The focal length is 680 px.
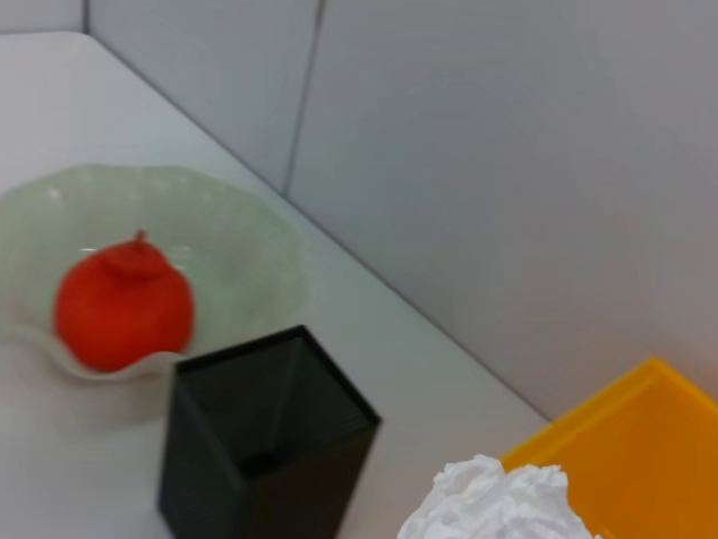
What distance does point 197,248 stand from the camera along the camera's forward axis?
53.8cm

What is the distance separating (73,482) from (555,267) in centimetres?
31.8

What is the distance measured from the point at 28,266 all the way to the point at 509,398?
1.148 feet

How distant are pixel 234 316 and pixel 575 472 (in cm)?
25.6

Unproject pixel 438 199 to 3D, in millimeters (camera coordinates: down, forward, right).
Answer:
(-52, 510, 60)

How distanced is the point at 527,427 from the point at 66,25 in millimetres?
709

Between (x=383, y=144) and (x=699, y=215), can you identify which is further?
(x=383, y=144)

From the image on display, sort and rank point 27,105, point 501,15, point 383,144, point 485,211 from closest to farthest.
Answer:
point 501,15
point 485,211
point 383,144
point 27,105

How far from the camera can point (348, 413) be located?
332 millimetres

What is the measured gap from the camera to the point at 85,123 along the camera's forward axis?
677mm

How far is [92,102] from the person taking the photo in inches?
28.12

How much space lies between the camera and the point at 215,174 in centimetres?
65.5

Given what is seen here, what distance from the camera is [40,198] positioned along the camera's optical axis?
0.49m

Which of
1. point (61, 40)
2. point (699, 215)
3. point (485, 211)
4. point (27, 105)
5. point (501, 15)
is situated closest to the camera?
point (699, 215)

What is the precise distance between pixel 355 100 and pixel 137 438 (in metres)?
0.30

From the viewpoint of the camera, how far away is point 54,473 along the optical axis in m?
0.38

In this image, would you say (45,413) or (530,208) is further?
(530,208)

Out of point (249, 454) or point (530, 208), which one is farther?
point (530, 208)

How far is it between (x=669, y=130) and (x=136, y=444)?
34.9 cm

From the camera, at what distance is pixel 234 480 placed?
0.913 feet

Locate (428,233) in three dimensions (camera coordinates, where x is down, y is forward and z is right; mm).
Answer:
(-28, 528, 54)

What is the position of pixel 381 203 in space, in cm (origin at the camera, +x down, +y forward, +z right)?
(-5.4, 55.7, 1.8)

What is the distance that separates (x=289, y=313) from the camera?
18.50 inches
